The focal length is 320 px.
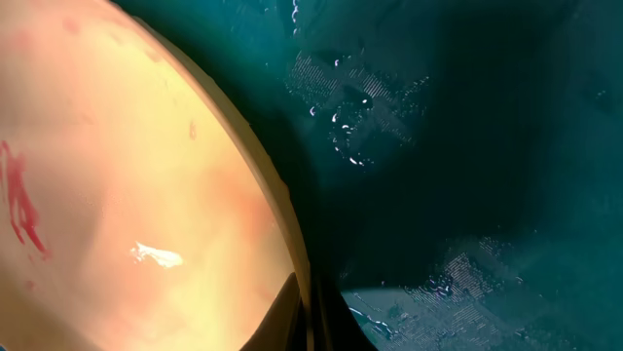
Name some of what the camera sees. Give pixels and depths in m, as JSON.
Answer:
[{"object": "teal tray floor", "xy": [467, 146], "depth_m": 0.073}]

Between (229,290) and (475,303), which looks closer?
(475,303)

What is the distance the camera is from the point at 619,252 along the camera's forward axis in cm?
7.1

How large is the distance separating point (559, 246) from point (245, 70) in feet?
0.293

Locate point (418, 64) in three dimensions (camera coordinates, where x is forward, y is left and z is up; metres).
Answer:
(0.071, -0.025, 0.025)

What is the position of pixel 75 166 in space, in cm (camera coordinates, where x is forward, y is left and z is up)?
(12.2, 9.1, 0.3)

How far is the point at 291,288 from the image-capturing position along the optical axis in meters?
0.080

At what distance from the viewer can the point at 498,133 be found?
2.76 inches

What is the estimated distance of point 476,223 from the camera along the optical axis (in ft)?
0.259

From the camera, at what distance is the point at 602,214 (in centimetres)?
6.9

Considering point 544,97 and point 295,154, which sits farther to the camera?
point 295,154

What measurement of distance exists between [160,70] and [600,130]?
0.111m

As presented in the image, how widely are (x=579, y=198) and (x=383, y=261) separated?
1.92 inches

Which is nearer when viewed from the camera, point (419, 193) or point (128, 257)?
point (419, 193)

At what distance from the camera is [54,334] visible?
0.546 ft

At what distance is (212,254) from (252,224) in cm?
2.3

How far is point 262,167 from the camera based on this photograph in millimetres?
93

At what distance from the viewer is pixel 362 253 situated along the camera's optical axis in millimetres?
93
